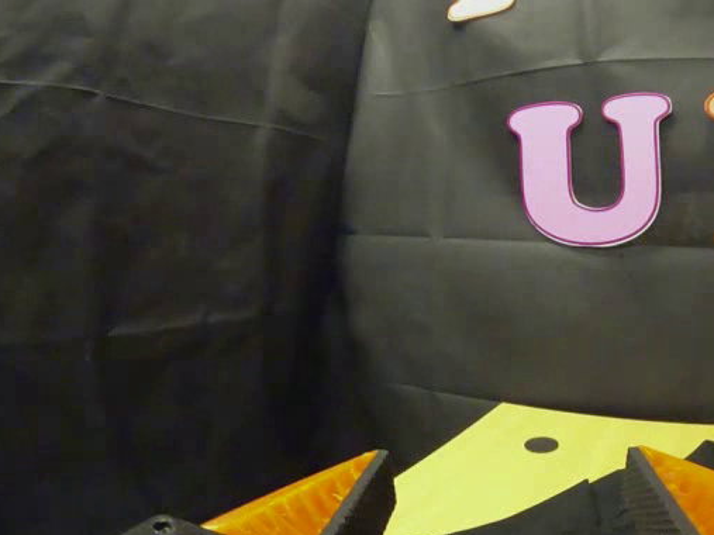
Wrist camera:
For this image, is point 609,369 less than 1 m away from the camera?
Yes

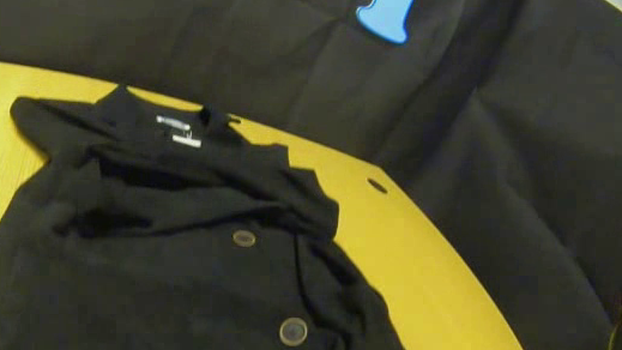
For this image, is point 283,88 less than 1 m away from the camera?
Yes

